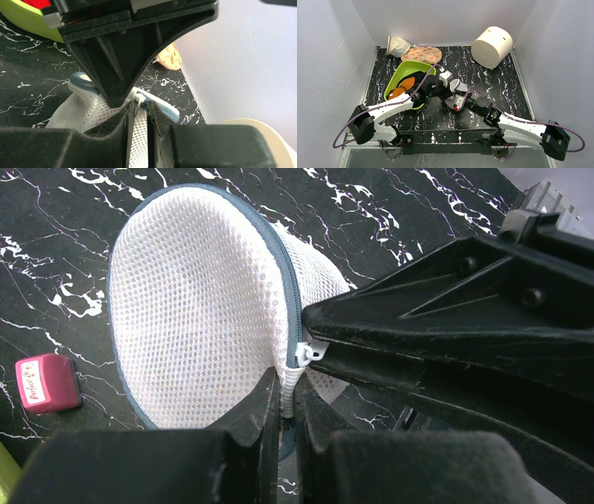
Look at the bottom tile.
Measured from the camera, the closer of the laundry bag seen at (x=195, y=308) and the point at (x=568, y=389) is the point at (x=568, y=389).
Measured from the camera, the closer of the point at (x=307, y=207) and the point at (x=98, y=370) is the point at (x=98, y=370).
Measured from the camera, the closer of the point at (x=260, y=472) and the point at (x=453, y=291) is the point at (x=260, y=472).
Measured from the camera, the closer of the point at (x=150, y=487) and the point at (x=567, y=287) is the point at (x=150, y=487).
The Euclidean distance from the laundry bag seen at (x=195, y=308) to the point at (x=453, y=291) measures 13.1cm.
